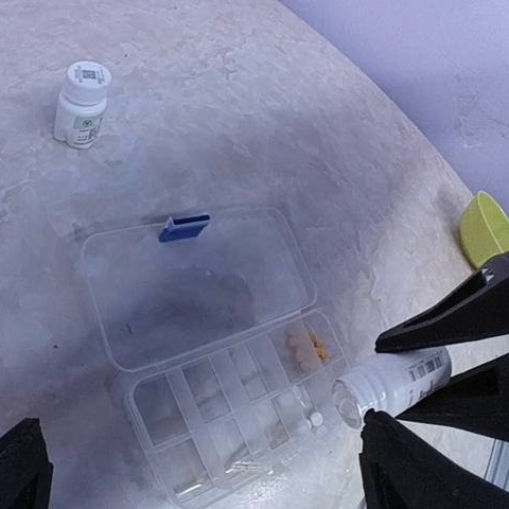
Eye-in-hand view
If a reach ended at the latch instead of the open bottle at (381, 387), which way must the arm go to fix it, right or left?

Right.

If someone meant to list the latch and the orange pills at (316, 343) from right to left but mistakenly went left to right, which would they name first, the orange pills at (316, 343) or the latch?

The latch.

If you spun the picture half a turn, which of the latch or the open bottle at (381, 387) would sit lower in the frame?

The latch.

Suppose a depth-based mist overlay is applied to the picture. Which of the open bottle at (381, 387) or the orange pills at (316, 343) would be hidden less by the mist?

The open bottle.

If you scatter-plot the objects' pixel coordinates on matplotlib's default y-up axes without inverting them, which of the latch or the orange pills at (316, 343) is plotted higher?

The orange pills.

